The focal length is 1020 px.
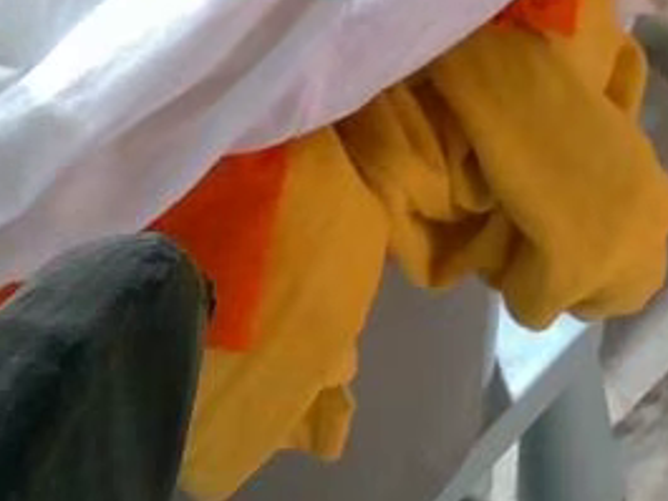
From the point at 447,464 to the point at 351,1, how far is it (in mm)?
379

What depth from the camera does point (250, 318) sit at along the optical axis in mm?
231

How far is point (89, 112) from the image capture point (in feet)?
0.600

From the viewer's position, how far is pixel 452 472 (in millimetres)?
541

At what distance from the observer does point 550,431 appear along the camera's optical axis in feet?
2.240

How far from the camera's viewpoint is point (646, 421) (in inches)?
33.37

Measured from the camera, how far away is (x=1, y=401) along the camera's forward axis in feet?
0.230

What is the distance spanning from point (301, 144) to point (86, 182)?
50mm

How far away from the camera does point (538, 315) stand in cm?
27.0

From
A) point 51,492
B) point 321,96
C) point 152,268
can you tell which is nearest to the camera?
point 51,492

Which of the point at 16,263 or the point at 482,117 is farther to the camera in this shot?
the point at 482,117

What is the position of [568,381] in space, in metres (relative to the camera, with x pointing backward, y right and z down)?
(-0.608, 0.142, 0.081)

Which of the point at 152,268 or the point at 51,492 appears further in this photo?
the point at 152,268

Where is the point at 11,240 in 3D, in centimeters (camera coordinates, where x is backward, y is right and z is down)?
(-20.3, -5.9, -0.1)

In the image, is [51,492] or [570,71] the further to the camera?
[570,71]

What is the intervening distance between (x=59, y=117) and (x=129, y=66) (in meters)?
0.015

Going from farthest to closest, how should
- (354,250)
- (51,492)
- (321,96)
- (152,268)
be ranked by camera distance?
1. (354,250)
2. (321,96)
3. (152,268)
4. (51,492)

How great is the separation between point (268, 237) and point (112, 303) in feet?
0.477

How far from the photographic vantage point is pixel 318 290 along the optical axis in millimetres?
238

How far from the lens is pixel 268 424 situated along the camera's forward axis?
0.810 ft

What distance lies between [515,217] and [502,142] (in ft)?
0.070

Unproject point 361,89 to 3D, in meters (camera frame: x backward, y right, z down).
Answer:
(-0.210, 0.006, -0.032)

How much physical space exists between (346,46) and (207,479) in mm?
115
